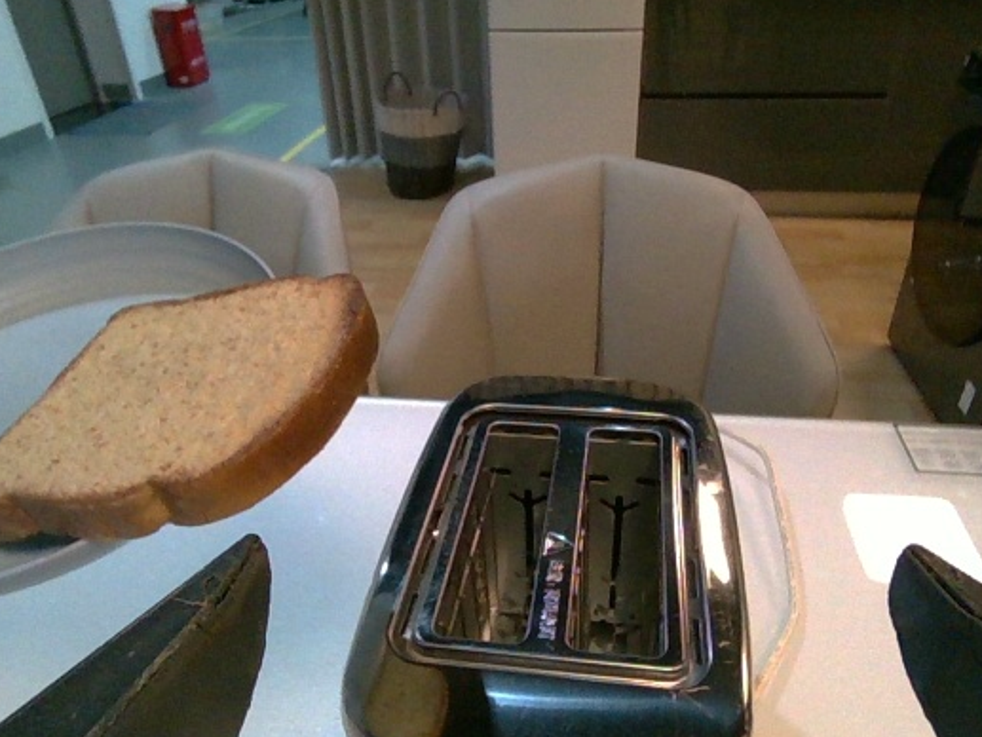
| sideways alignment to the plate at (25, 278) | left by 23.9 cm |
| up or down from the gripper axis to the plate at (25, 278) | down |
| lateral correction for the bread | left |
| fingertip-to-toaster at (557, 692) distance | 18.8 cm |
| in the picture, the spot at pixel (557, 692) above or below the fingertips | below |
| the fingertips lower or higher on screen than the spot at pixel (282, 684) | higher |
